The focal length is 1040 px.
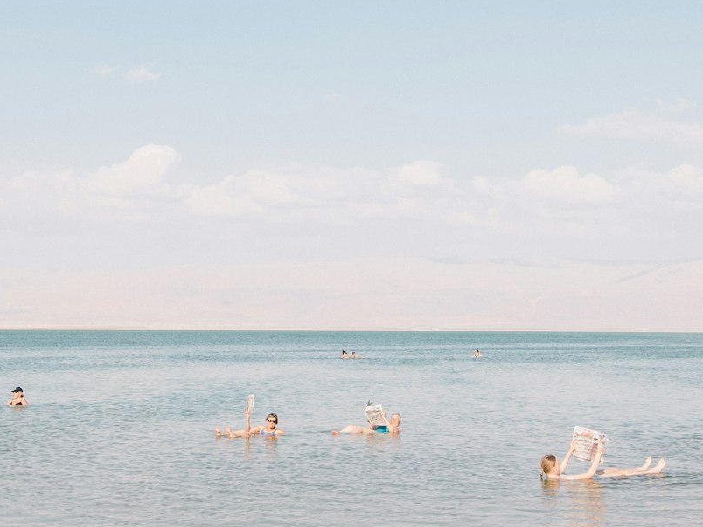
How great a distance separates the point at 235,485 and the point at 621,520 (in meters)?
11.3

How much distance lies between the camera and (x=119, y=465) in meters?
35.1

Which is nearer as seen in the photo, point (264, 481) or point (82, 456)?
point (264, 481)

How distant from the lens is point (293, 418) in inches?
2105

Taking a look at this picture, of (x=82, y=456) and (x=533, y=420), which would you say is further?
(x=533, y=420)

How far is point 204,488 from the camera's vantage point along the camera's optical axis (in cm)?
3033

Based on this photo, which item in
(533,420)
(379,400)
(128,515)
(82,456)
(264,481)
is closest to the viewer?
(128,515)

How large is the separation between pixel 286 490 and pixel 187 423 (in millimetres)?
20209

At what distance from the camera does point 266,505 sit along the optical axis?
27.6 m

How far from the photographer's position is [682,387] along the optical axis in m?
76.3

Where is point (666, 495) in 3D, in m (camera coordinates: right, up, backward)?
(8.76, -6.43, -29.20)

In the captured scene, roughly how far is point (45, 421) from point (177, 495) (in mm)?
23950

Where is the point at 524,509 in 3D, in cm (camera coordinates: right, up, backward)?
(444, -632, -2703)

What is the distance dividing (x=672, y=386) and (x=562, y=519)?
180ft

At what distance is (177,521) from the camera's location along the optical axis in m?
25.5

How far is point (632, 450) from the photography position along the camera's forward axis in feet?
129

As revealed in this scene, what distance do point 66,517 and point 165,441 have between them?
15771 mm

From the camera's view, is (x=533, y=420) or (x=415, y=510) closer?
(x=415, y=510)

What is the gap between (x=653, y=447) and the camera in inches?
1590

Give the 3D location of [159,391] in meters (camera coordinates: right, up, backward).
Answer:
(-13.15, -8.80, -71.48)

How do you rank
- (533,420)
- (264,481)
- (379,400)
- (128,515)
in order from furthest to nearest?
(379,400)
(533,420)
(264,481)
(128,515)

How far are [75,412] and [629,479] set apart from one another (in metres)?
34.3

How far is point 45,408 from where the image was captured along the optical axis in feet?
193
